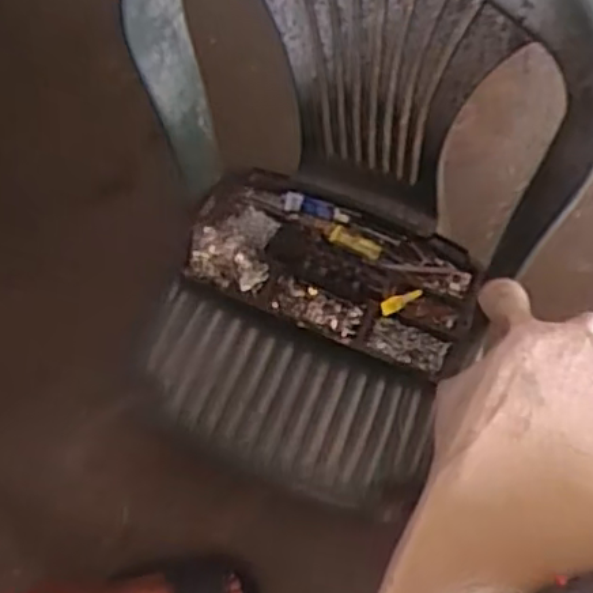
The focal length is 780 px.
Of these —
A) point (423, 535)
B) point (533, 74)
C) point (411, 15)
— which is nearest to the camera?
point (423, 535)

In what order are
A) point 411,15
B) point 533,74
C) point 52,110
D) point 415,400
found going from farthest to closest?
point 52,110 > point 533,74 > point 415,400 > point 411,15

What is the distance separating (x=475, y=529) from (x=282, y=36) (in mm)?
491

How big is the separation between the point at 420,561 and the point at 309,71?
1.649ft

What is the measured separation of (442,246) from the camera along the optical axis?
0.978 metres

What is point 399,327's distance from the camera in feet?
3.204

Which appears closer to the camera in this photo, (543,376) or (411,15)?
(543,376)

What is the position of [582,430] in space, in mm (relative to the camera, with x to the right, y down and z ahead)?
(217, 101, 586)

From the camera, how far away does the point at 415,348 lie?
3.179 feet

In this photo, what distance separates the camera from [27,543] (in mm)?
1357

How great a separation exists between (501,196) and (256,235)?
23.43 inches

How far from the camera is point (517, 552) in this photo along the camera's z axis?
0.588 meters

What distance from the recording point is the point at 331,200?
1009mm

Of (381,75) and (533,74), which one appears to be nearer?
(381,75)

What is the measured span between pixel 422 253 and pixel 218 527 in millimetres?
631

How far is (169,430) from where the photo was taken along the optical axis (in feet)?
3.385

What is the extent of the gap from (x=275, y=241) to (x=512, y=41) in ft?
1.388

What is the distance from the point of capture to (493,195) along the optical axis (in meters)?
1.410

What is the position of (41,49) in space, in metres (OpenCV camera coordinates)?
(-0.512, -0.497, 1.590)

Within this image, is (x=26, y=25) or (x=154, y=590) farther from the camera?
(x=26, y=25)

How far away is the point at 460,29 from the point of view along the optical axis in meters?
0.666

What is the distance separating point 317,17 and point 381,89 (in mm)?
107

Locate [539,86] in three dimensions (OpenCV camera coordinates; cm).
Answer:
(44.8, -38.8, 141.3)
